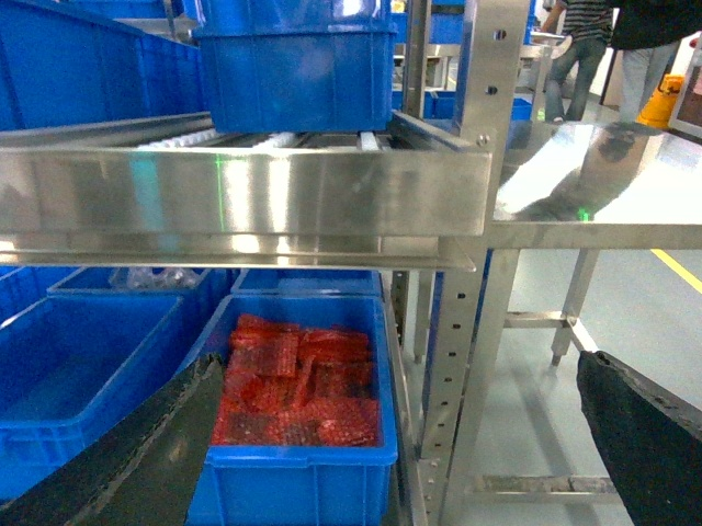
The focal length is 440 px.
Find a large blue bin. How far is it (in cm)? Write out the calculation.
Position in the image: (257, 279)
Edge pixels: (236, 281), (380, 283)
Apparent span = √((380 - 236)² + (283 - 281)²) = 144 px
Actual span ≈ 34.5 cm
Distance = focal length · actual span / apparent span = 440 · 34.5 / 144 = 105.4 cm
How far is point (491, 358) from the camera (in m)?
0.675
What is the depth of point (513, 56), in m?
0.420
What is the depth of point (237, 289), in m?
1.012
